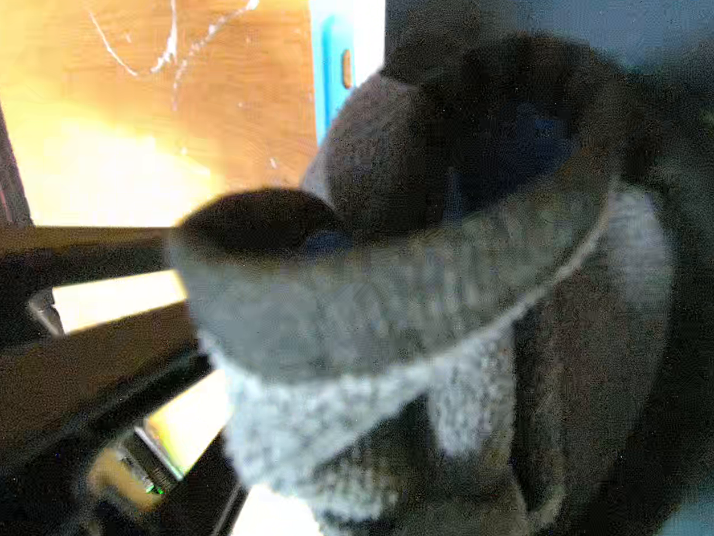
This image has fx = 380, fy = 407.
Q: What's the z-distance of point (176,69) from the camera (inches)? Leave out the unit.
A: 7.2
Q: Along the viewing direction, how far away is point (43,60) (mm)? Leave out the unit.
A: 272
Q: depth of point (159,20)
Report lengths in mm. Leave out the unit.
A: 180
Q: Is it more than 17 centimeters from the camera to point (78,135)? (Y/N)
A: Y
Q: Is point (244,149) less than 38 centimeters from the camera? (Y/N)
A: Y
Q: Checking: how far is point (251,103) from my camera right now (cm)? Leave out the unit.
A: 15.3
